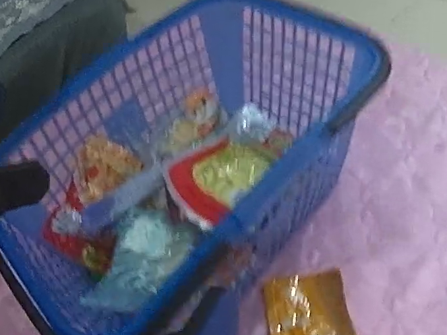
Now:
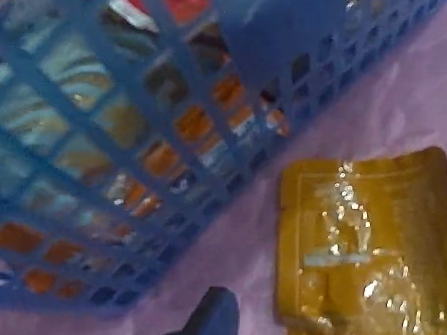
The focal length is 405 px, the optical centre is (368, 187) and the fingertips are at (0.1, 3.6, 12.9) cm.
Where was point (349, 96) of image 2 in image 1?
[290, 244]
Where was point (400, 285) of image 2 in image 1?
[325, 332]
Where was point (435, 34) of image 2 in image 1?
[332, 202]
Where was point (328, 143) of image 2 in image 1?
[282, 268]
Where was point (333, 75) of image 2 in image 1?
[282, 236]
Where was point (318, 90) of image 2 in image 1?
[276, 244]
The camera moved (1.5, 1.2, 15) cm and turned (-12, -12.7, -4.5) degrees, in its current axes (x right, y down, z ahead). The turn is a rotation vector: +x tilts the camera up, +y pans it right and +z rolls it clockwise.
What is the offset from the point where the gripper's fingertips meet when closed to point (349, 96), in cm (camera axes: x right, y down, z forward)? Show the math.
In image 1: (290, 244)
Lens distortion: too large to triangulate
Depth by eye ≈ 15.1 cm
Right of the camera = (x - centre x) · depth / focal length = (349 - 368) · 15.1 / 405 = -0.7 cm
Down from the camera = (y - centre y) · depth / focal length = (96 - 187) · 15.1 / 405 = -3.4 cm
From the fingertips = (right, down, depth) - fingertips = (-0.7, -3.4, 15.1) - (0.1, 3.6, 12.9) = (-0.8, -7.0, 2.2) cm
Would the fingertips close on that exact spot? no
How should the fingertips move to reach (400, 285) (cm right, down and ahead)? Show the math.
In image 1: (325, 332)
Lens distortion: too large to triangulate
Depth by eye ≈ 11.4 cm
Right of the camera = (x - centre x) · depth / focal length = (400 - 368) · 11.4 / 405 = 0.9 cm
Down from the camera = (y - centre y) · depth / focal length = (285 - 187) · 11.4 / 405 = 2.8 cm
From the fingertips = (right, down, depth) - fingertips = (0.9, 2.8, 11.4) - (0.1, 3.6, 12.9) = (0.8, -0.8, -1.5) cm
Would the fingertips close on that exact spot? maybe
